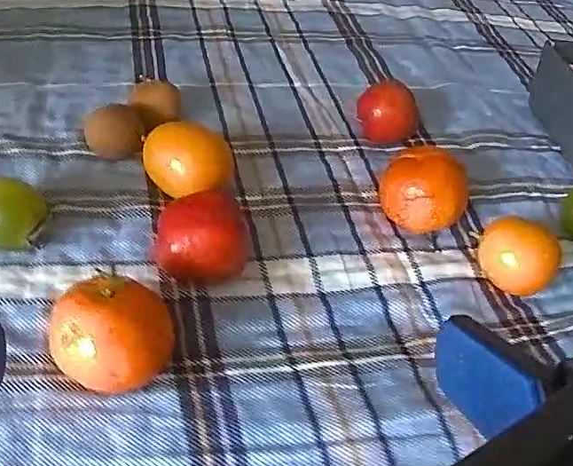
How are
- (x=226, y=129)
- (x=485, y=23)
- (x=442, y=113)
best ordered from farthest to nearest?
(x=485, y=23) > (x=442, y=113) > (x=226, y=129)

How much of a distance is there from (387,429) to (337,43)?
24.8 centimetres

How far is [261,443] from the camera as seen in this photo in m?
0.196

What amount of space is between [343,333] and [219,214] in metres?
0.062

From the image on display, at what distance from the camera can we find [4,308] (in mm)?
222

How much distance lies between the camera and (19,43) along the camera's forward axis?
0.337m

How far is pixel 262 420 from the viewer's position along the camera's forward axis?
0.203 metres

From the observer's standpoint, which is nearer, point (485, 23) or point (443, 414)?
point (443, 414)

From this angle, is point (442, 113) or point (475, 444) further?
point (442, 113)

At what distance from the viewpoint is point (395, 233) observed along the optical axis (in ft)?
0.921

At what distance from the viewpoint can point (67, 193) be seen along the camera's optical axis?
26.5 cm

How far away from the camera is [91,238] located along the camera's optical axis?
0.825 feet

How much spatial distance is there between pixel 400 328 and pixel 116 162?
0.458 feet

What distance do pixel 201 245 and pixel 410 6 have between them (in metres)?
0.286

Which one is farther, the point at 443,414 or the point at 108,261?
the point at 108,261

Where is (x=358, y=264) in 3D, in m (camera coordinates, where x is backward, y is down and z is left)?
(-0.262, 0.013, -0.029)

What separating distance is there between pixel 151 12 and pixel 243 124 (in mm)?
117

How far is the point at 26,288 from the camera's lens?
229 mm

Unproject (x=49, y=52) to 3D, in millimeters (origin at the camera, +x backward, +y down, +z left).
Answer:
(-334, -97, 128)

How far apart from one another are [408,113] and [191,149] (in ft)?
0.363

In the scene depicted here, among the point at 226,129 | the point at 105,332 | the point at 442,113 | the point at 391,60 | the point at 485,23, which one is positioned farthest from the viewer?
the point at 485,23

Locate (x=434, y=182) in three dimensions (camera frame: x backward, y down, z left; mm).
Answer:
(-264, -20, -60)

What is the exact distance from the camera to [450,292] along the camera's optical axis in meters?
0.260
